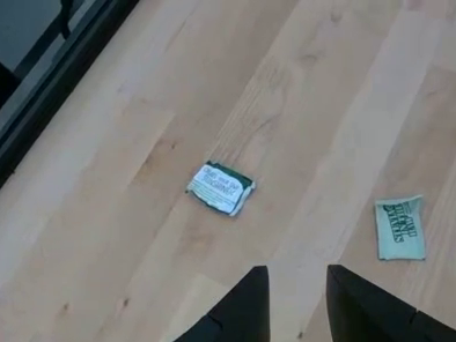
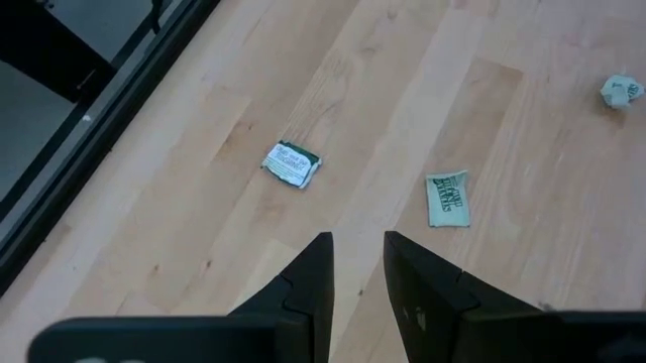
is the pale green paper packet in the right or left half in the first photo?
right
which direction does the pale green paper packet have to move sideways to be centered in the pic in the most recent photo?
left
